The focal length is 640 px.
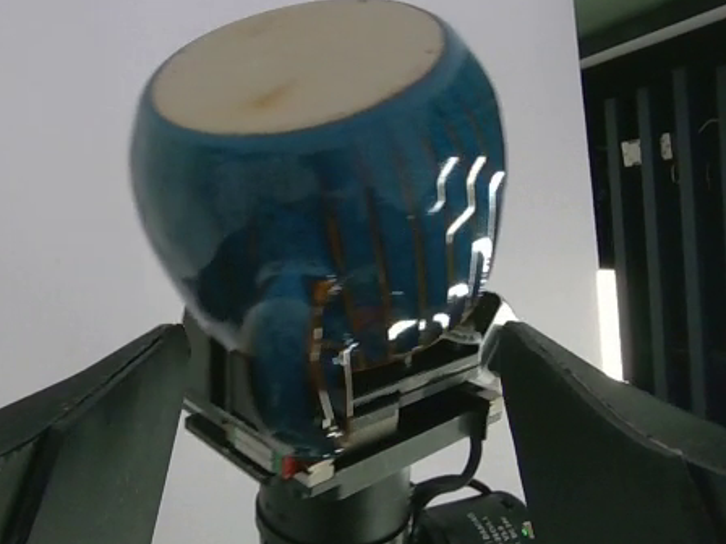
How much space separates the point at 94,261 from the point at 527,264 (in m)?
0.56

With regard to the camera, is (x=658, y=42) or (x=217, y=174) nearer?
(x=217, y=174)

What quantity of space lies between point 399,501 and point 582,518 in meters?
0.14

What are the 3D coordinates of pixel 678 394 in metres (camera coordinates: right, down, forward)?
(1.148, 0.445, 2.358)

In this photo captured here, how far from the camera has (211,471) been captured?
709 mm

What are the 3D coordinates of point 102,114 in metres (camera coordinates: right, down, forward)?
(-0.280, -0.170, 0.662)

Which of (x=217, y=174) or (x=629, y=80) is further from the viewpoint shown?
(x=629, y=80)

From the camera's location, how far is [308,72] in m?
0.13

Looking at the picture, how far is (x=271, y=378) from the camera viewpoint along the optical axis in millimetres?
116

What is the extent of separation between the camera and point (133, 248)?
26.61 inches

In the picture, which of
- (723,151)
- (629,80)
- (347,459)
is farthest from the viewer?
(629,80)

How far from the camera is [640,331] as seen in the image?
2.45m

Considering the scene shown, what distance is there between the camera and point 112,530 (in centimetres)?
10.2

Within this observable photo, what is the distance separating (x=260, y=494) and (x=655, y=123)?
231.4 cm

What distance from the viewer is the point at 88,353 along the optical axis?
659mm

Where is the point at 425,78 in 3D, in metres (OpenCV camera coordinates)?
(0.012, -0.038, 0.122)

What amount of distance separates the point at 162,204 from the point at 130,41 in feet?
2.08

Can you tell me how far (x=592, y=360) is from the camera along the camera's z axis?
92.6 cm

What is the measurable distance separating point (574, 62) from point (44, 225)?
73.8 centimetres

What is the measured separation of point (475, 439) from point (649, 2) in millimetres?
1938

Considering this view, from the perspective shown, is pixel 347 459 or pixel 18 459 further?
pixel 347 459

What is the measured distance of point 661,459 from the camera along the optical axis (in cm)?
7.3

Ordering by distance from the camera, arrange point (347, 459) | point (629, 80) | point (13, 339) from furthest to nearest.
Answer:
point (629, 80), point (13, 339), point (347, 459)
